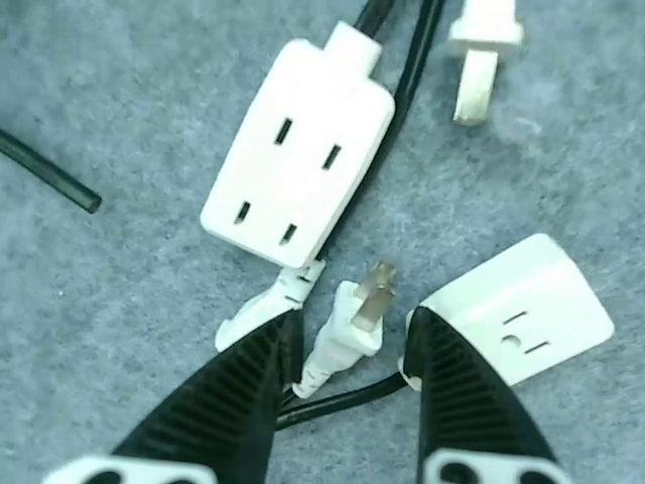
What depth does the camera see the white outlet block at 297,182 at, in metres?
0.104m
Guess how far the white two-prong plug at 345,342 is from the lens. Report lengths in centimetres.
12.2cm
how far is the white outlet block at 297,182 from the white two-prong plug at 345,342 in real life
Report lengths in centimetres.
4.6cm
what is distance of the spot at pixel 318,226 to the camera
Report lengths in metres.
0.110m
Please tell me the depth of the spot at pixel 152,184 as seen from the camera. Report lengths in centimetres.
12.6cm
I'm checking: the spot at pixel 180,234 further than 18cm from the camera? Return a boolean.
false
